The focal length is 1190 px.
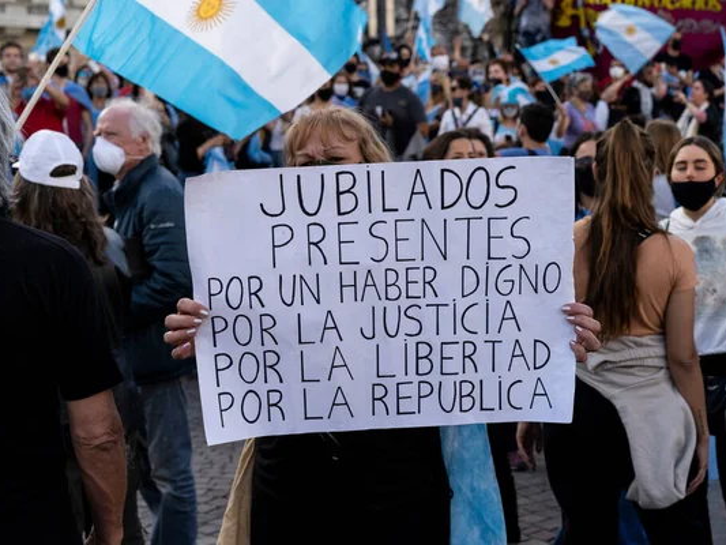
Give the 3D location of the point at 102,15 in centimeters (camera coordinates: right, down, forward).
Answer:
(-88, -87, 406)

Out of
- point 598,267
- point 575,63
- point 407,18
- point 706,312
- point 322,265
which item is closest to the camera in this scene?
point 322,265

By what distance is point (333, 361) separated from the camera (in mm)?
2932

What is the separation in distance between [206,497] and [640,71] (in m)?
12.0

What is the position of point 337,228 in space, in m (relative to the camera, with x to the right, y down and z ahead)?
(-0.06, -0.11, 2.91)

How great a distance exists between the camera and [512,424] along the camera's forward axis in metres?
6.31

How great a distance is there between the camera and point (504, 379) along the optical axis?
9.73ft

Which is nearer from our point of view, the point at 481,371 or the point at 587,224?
the point at 481,371

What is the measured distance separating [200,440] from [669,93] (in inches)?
432

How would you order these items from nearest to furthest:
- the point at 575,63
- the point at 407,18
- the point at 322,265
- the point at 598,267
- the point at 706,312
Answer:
the point at 322,265, the point at 598,267, the point at 706,312, the point at 575,63, the point at 407,18

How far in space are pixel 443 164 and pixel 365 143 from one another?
0.30 meters

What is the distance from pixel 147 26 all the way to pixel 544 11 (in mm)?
19199

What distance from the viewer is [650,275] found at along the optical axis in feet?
13.0

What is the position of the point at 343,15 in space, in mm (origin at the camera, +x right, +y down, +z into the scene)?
(-70, -938, 4360)

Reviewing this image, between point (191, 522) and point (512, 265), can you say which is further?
point (191, 522)

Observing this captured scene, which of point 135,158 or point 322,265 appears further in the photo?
point 135,158

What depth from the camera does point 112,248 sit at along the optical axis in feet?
14.5

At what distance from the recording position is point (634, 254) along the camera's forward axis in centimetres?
398

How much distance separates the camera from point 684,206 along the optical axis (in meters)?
4.87

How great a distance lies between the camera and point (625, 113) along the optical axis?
14184 millimetres

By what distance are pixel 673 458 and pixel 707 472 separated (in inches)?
12.9

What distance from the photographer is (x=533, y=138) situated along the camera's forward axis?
7.43 metres

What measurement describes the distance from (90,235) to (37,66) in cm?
913
